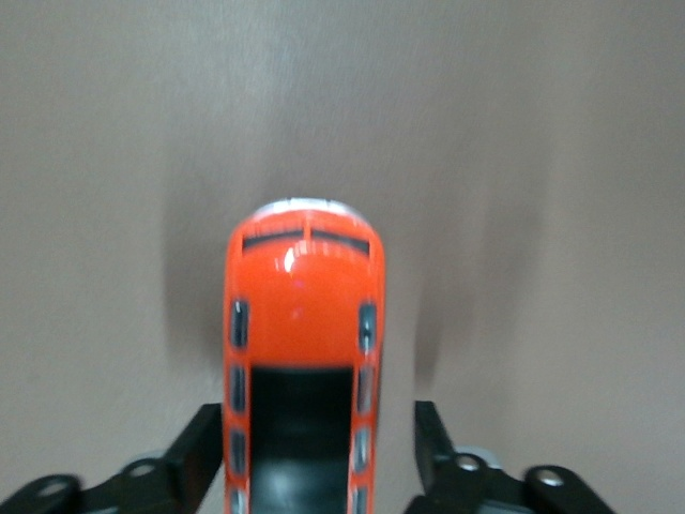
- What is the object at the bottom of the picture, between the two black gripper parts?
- It is an orange toy vehicle with a dark panel on its roof.
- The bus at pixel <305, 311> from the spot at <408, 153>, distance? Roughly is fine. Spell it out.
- Seven centimetres.
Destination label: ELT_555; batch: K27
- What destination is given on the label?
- ELT_555
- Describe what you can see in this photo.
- An orange toy vehicle with a dark roof panel sits on a plain greyish-beige surface, seen from above. Black gripper jaws with metal screws are on either side of it. The image is a little blurry, and there are soft shadows on the surface.
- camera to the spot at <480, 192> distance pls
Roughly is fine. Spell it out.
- Sixteen centimetres.
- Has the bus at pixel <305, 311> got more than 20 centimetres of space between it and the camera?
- No.
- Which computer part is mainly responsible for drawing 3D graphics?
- The graphics card (GPU)
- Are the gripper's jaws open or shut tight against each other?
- Open, with a gap between them
